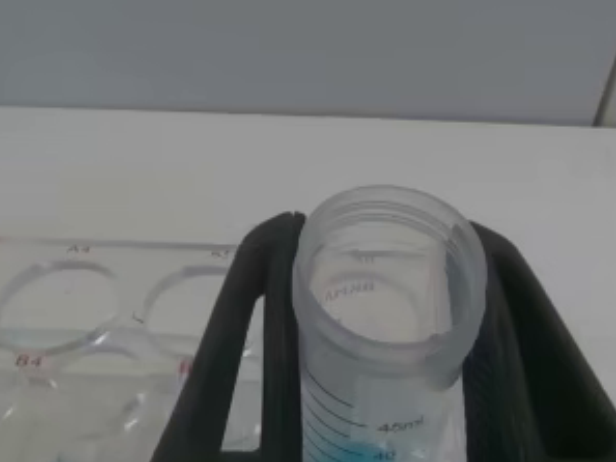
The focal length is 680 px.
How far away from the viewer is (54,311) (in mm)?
257

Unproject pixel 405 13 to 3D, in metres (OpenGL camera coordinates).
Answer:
(0.046, 0.101, -0.320)

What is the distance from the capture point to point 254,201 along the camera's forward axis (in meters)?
0.307

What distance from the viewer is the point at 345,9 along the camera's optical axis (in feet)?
1.052

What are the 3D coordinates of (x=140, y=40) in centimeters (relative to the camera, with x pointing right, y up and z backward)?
(-8.2, 9.3, -33.7)

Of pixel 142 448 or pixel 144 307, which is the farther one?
pixel 144 307

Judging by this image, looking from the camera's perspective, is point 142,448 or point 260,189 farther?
point 260,189

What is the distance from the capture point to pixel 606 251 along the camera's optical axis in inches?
11.09

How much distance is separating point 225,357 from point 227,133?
0.265 metres

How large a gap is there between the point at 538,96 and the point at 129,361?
23.8cm

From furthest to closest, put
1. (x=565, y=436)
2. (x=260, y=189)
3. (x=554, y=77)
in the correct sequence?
(x=554, y=77), (x=260, y=189), (x=565, y=436)

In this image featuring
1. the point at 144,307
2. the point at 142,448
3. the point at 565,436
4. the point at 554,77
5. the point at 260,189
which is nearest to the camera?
the point at 565,436

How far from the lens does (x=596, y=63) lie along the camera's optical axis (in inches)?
12.98

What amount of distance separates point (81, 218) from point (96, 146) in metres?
0.056

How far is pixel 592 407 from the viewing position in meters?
0.082

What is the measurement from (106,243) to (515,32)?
211 mm

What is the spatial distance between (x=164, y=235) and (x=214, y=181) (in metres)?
0.041

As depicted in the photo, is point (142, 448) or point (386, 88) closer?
point (142, 448)

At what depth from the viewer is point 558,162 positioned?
0.330 m

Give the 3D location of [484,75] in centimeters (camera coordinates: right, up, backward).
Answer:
(8.8, 7.7, -33.8)

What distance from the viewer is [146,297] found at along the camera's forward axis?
26.3cm

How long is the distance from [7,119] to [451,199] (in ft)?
0.763

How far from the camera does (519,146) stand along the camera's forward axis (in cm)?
34.0
